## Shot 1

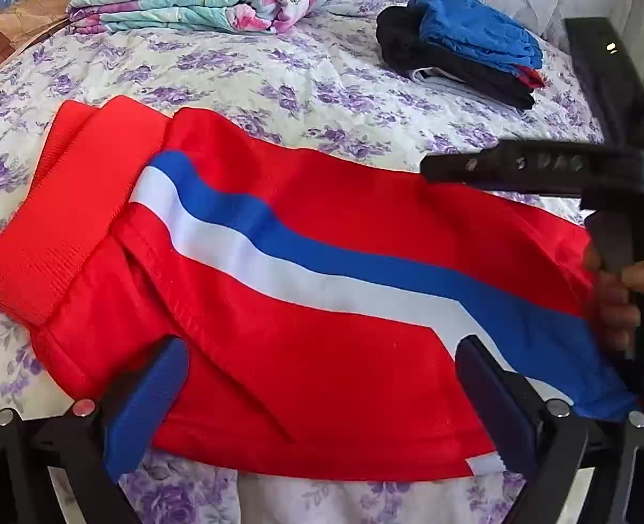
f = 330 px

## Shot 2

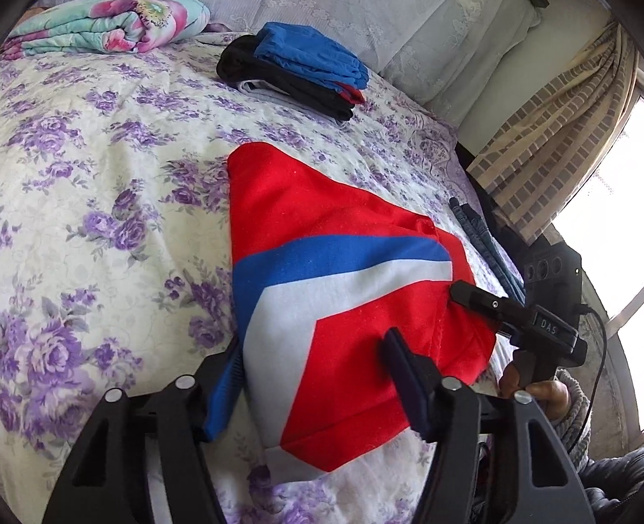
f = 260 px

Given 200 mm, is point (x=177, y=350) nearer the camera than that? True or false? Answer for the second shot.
True.
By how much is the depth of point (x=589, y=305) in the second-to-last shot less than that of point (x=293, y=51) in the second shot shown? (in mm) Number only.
165
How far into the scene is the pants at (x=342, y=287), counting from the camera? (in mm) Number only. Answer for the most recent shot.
122
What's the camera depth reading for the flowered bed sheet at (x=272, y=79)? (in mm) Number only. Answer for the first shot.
271
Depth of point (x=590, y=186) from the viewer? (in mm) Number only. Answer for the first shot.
105
